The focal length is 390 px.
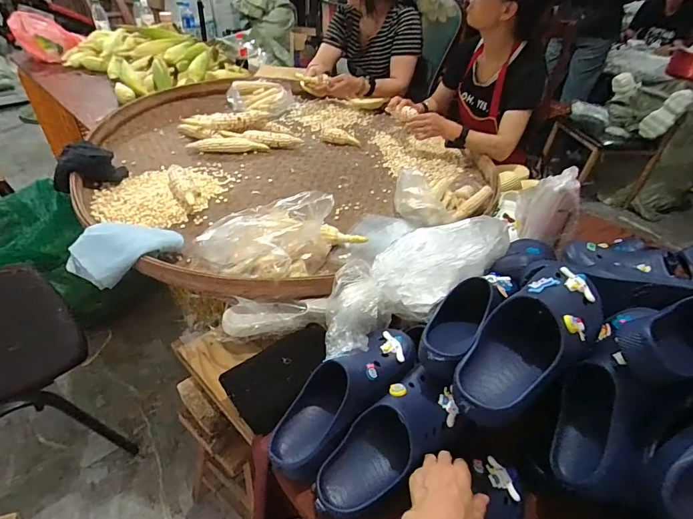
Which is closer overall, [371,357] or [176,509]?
[371,357]

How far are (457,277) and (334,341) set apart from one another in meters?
0.27

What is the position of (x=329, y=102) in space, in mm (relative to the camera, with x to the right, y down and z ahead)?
(-73, -676, 1688)

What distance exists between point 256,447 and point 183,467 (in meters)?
0.79

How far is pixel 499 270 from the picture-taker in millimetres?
742

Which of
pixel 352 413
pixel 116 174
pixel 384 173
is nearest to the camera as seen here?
pixel 352 413

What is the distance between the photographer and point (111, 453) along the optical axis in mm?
1239

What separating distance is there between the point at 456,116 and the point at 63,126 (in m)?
1.96

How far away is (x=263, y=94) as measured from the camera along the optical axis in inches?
64.68

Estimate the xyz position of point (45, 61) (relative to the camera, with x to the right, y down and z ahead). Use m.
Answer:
(-1.556, -1.027, 2.029)

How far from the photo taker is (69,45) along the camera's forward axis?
6.793 ft

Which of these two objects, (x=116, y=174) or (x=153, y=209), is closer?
(x=153, y=209)

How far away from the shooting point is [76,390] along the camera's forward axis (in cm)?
139.0

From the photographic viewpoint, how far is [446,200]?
1.08 metres

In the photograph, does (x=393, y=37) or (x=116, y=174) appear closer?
(x=116, y=174)

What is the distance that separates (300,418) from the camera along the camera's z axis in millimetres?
616

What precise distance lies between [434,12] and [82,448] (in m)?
2.53

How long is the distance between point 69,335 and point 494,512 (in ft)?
3.46

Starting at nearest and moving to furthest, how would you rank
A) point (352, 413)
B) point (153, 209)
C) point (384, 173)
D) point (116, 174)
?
point (352, 413) < point (153, 209) < point (116, 174) < point (384, 173)

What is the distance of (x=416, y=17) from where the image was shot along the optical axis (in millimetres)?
1693

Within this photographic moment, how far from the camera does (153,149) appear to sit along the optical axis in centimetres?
128.9

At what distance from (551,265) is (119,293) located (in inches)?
65.11

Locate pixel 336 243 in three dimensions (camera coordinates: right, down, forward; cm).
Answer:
(-2.5, -3.9, 93.4)
